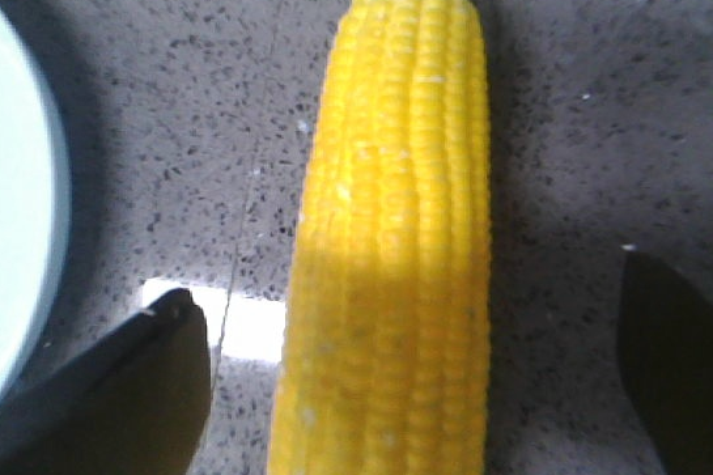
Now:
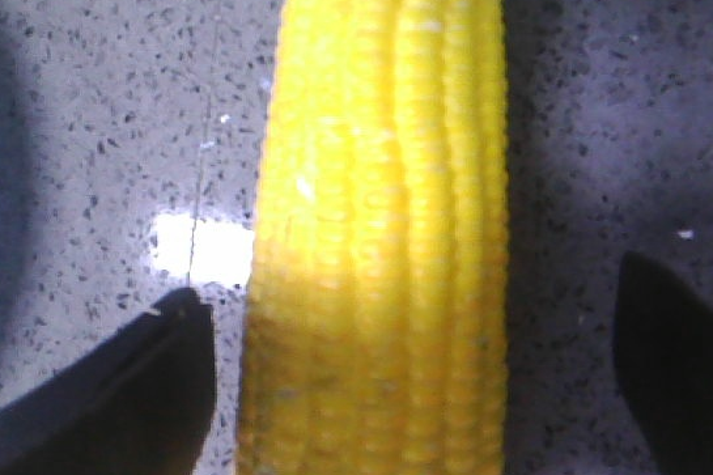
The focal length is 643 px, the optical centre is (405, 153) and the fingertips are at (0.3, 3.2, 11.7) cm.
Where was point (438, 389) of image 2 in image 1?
[439, 346]
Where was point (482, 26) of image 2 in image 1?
[472, 81]
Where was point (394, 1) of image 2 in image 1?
[411, 61]
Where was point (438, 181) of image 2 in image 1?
[440, 189]
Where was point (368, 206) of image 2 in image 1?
[389, 205]
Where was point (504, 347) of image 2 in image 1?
[488, 325]
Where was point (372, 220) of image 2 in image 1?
[392, 215]
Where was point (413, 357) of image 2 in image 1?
[420, 319]
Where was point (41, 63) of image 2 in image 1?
[122, 106]
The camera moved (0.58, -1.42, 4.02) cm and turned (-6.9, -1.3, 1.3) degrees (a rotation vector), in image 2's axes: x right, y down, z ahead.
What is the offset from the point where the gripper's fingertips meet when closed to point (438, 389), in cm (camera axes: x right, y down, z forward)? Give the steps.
Same point in image 1: (439, 346)
Lens distortion: small
With the camera's turn undone = (439, 346) rotated by (6.9, 1.3, -1.3) degrees = (456, 263)
Parallax in y = 263 - 389 = -126 px
Pixels from centre = 263 - 153 = 110 px
Depth = (focal length × move down - pixels from centre × move ahead) / parallax = (643 × (-1.42) - 110 × 4.02) / (-126) = (-913.06 - 442.2) / (-126) = -1355.26 / (-126) = 10.8 cm
Right of the camera = (x - centre x) × depth / focal length = (438 - 405) × 10.8 / 643 = 0.6 cm
Down from the camera = (y - centre y) × depth / focal length = (389 - 153) × 10.8 / 643 = 4.0 cm
From the fingertips = (right, down, depth) - fingertips = (0.6, 4.0, 10.8) - (0.3, 3.2, 11.7) = (0.3, 0.8, -0.9) cm
Would closing now pinch that exact spot? yes
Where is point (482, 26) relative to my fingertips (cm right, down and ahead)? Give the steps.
Same point in image 1: (472, 81)
Lens distortion: small
With the camera's turn undone = (472, 81) rotated by (6.9, 1.3, -1.3) degrees = (486, -1)
Parallax in y = -1 - 26 = -27 px
Pixels from centre = -1 - 153 = -154 px
Depth = (focal length × move down - pixels from centre × move ahead) / parallax = (643 × (-1.42) - (-154) × 4.02) / (-27) = (-913.06 - (-619.08)) / (-27) = -293.98 / (-27) = 10.9 cm
Right of the camera = (x - centre x) × depth / focal length = (482 - 405) × 10.9 / 643 = 1.3 cm
Down from the camera = (y - centre y) × depth / focal length = (26 - 153) × 10.9 / 643 = -2.2 cm
From the fingertips = (right, down, depth) - fingertips = (1.3, -2.2, 10.9) - (0.3, 3.2, 11.7) = (1.0, -5.4, -0.8) cm
Would closing now pinch that exact spot? no
